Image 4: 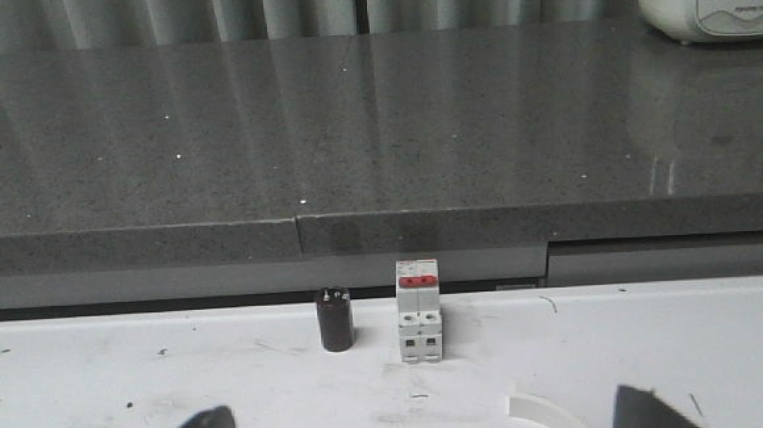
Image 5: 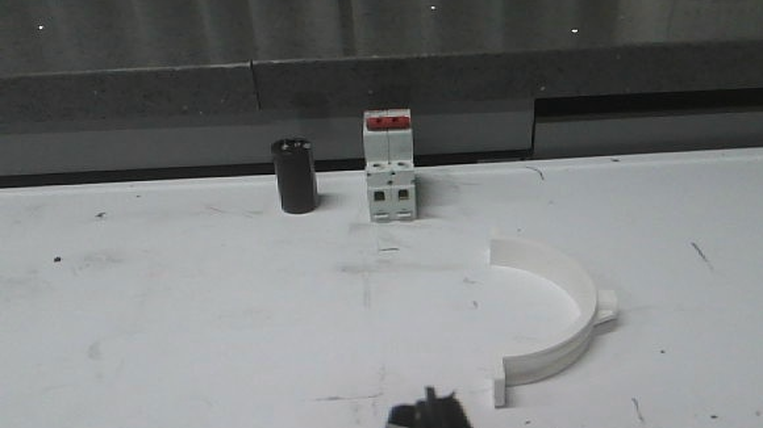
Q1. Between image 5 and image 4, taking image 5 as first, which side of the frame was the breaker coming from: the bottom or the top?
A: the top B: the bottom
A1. A: the top

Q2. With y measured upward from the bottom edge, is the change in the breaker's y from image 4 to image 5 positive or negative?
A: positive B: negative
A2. A: positive

